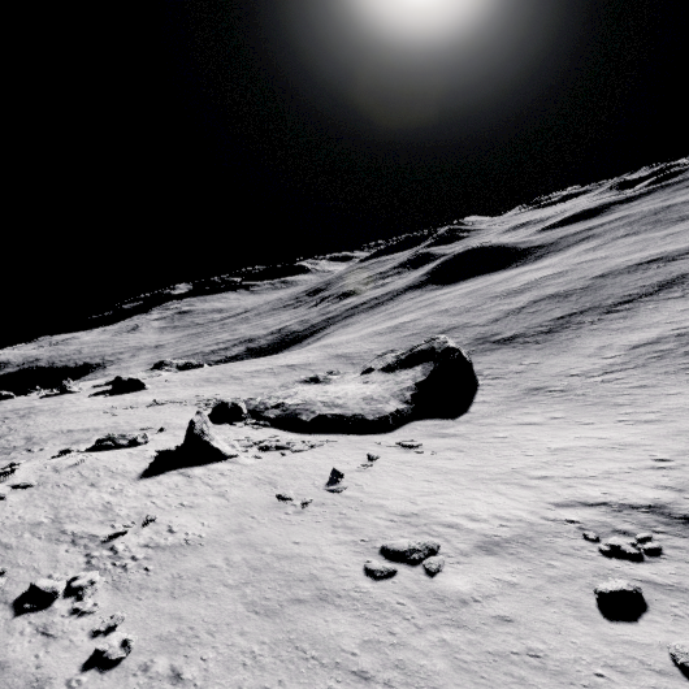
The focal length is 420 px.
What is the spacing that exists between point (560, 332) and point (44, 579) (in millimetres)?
57234

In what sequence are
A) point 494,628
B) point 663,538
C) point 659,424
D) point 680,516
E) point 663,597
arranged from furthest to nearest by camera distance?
point 659,424
point 680,516
point 663,538
point 663,597
point 494,628

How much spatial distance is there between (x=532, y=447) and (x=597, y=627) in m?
14.6

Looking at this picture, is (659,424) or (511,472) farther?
(659,424)

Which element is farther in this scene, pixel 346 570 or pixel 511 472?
pixel 511 472

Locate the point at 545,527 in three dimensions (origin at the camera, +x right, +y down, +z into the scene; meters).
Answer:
(7.75, 7.12, 15.73)

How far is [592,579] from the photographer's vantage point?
495 inches

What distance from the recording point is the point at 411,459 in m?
24.9

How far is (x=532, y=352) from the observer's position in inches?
2014

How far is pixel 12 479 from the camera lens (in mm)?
22589

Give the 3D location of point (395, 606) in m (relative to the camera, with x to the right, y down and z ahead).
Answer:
(1.51, 7.74, 11.80)

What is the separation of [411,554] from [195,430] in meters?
16.0

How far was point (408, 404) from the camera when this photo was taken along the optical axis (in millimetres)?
37680

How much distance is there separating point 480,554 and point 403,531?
3020mm

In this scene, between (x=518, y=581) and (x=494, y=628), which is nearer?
(x=494, y=628)

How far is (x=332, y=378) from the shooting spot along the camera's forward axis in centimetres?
5318

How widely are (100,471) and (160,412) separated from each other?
77.1 ft

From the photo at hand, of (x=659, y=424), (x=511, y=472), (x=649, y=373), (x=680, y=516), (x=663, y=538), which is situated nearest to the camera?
(x=663, y=538)

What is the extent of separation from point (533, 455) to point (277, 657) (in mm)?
18137

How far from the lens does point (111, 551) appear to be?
1517 cm

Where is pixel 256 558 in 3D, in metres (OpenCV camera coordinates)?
(-3.17, 7.77, 14.55)

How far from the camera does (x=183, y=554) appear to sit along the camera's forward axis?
14954mm

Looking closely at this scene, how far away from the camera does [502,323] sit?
2678 inches
